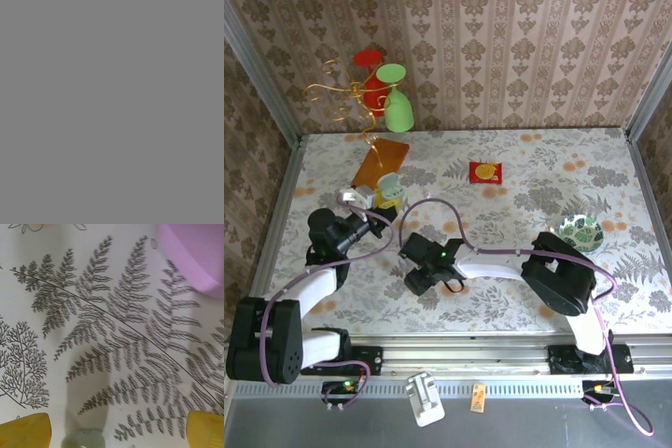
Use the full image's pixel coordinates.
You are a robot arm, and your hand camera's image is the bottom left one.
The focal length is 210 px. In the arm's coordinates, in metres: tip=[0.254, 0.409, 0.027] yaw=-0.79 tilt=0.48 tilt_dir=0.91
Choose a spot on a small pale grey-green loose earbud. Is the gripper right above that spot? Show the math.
Small pale grey-green loose earbud: at (83, 447)
Going straight down, the gripper lands at: (119, 414)
Offset right in the image: about -0.017 m
Offset up in the image: about -0.013 m
Image right, in the arm's axes = (cos(yaw), sin(yaw)) = (cos(-0.79), sin(-0.79)) = (0.704, -0.710)
Image up, in the arm's axes = (-sin(yaw), cos(yaw)) = (0.710, 0.704)
Move = offset right * image right + offset up * image up = -0.017 * (0.704, -0.710) + (-0.013) * (0.710, 0.704) = (-0.021, 0.003) m
Target = tip + move = (0.254, 0.409) + (-0.021, 0.003) = (0.233, 0.412) m
Length of the move = sqrt((-0.021)^2 + 0.003^2) = 0.021 m
Lined up (within 0.02 m)? 0.021 >= 0.02, so no
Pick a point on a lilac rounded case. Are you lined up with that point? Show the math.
Lilac rounded case: at (220, 251)
Going straight down, the gripper lands at: (119, 414)
Offset right in the image: about 0.041 m
Offset up in the image: about 0.068 m
Image right, in the arm's axes = (cos(yaw), sin(yaw)) = (cos(-0.79), sin(-0.79)) = (0.704, -0.710)
Image up, in the arm's axes = (-sin(yaw), cos(yaw)) = (0.710, 0.704)
Move = offset right * image right + offset up * image up = 0.041 * (0.704, -0.710) + 0.068 * (0.710, 0.704) = (0.077, 0.019) m
Target = tip + move = (0.254, 0.409) + (0.077, 0.019) = (0.331, 0.428) m
Length of the move = sqrt(0.077^2 + 0.019^2) = 0.079 m
Lined up (within 0.02 m)? 0.079 >= 0.02, so no
